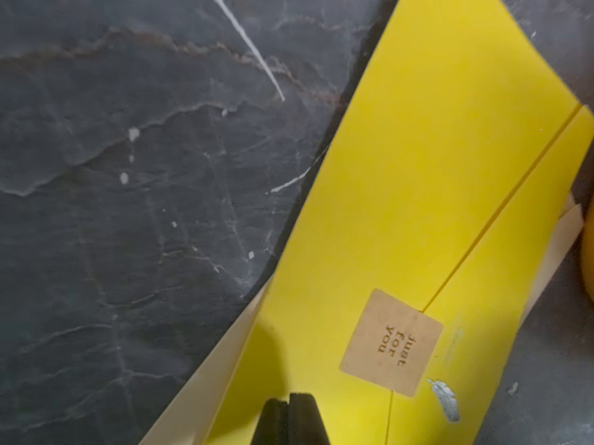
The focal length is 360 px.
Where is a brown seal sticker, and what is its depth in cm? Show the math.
Pixel: (394, 340)
Edges: (376, 383), (408, 305)
Size in pixels = sqrt((408 - 376)^2 + (383 - 305)^2) = 84 px
True size ≈ 2.8 cm
Distance = focal length * true size / size in pixels = 360 * 2.8 / 84 = 12.0 cm
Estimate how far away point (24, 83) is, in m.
0.07
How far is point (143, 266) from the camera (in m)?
0.09
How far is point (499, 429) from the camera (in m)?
0.16
